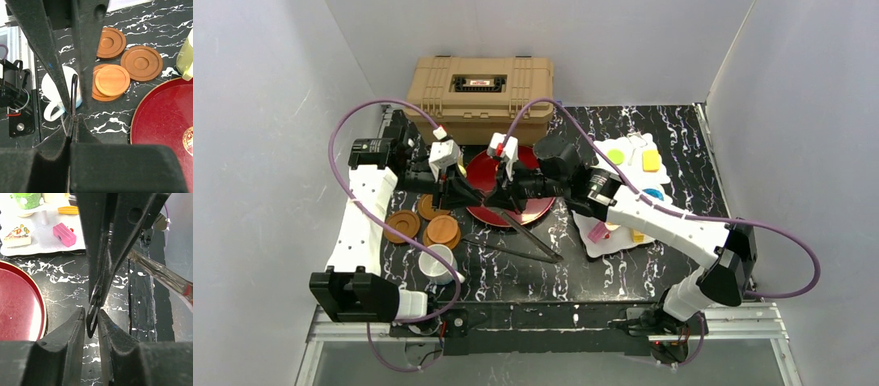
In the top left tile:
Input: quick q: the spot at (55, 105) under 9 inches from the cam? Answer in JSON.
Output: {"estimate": false}
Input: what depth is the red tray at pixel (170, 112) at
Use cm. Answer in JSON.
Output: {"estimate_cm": 42.6}
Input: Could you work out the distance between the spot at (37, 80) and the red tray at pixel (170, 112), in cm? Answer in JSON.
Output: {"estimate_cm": 36.8}
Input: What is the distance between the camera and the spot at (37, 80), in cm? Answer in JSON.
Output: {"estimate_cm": 50.2}
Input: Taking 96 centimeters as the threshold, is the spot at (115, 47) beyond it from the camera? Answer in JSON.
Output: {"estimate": false}
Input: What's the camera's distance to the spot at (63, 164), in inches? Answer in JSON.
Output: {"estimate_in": 2.8}
